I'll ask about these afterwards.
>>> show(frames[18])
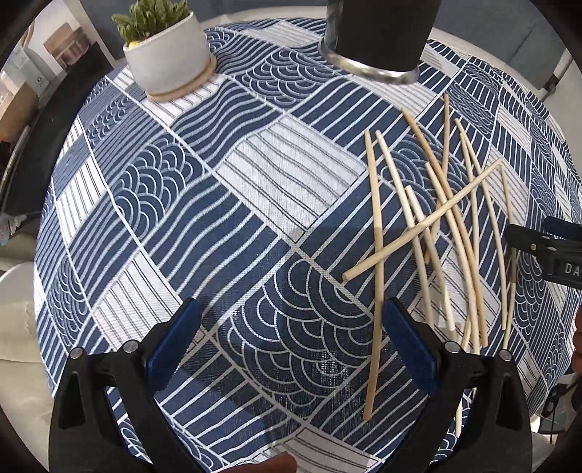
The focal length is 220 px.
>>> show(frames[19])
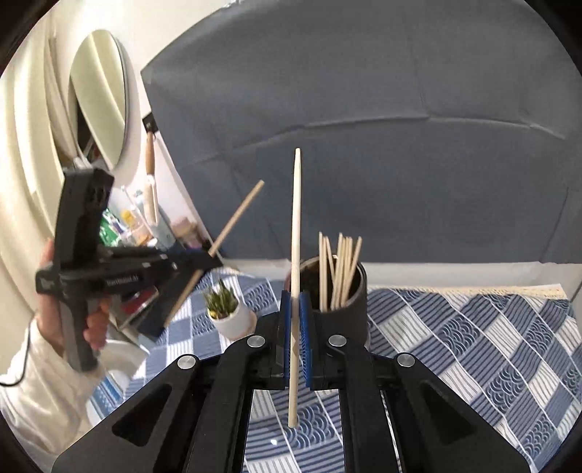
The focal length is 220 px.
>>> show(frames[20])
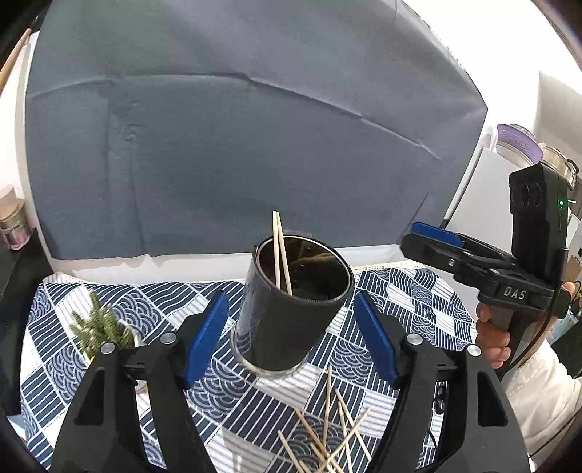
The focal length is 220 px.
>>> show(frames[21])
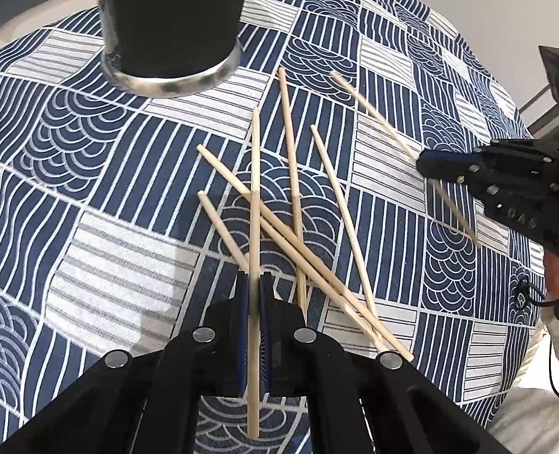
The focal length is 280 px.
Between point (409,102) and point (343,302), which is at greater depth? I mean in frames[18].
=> Point (409,102)
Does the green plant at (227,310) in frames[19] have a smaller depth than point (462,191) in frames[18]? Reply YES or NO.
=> NO
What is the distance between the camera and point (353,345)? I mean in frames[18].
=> 11.0 cm
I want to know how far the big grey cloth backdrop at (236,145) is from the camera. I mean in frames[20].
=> 30.4 cm
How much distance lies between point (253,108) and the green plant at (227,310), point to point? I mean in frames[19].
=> 38.0 cm
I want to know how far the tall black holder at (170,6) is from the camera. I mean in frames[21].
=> 10.8 cm
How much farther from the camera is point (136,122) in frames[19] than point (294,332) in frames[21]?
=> 38.4 cm
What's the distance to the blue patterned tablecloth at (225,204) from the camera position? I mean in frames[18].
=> 13.3 cm
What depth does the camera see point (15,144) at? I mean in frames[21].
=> 12.3 cm
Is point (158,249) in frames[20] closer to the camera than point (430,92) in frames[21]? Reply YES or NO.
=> NO
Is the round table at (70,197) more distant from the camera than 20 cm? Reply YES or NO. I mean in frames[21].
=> NO
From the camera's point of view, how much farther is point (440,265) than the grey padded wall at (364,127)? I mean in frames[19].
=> 10.1 cm
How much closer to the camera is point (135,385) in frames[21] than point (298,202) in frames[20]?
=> 35.9 cm
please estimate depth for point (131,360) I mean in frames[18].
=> 5.5 cm
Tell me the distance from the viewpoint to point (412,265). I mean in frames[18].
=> 12.1 cm
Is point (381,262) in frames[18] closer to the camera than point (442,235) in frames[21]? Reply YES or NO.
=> YES
